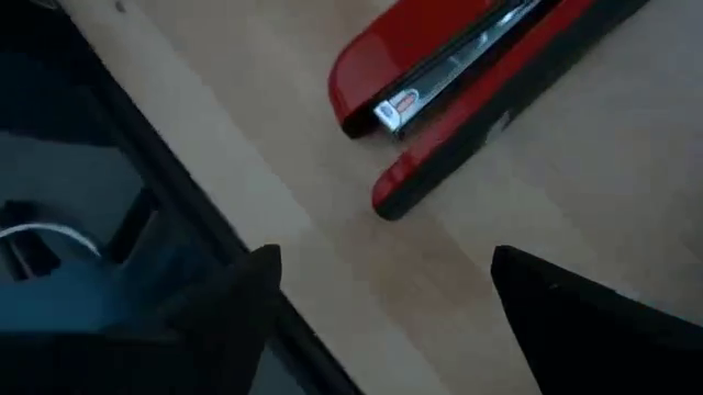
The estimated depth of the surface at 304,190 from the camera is 14 cm.
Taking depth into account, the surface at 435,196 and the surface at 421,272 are 3 cm apart.
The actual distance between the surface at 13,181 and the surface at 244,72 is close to 13 cm.
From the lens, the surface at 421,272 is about 14 cm away.
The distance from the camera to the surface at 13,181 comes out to 17 cm.
